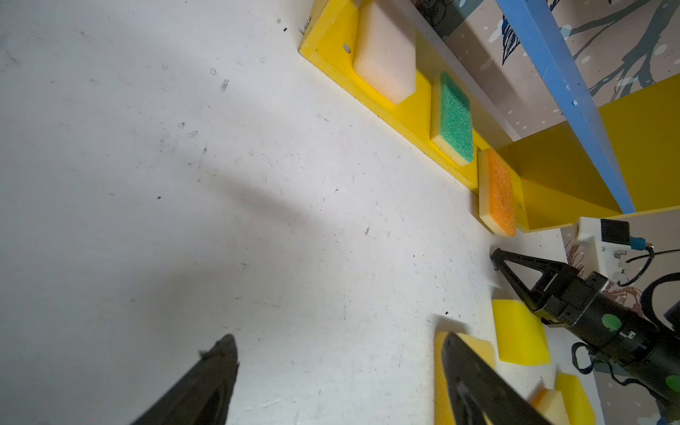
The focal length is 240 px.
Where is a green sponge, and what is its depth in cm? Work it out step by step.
Pixel: (452, 118)
Edges: (445, 72), (454, 162)
Size in pixels = sqrt((454 - 445)^2 + (162 - 72)^2) = 90 px
True size ≈ 12.5 cm
Depth = focal length * true size / size in pixels = 240 * 12.5 / 90 = 33.3 cm
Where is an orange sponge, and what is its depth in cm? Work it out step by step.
Pixel: (497, 198)
Edges: (494, 150), (498, 234)
Size in pixels = sqrt((498 - 494)^2 + (234 - 150)^2) = 84 px
True size ≈ 12.9 cm
Depth = focal length * true size / size in pixels = 240 * 12.9 / 84 = 36.9 cm
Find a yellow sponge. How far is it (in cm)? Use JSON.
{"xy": [520, 329], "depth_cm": 29.5}
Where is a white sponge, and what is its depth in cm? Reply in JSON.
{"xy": [386, 36], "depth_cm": 25.4}
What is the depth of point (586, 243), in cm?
31.2
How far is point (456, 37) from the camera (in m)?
0.50
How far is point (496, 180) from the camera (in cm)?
37.0
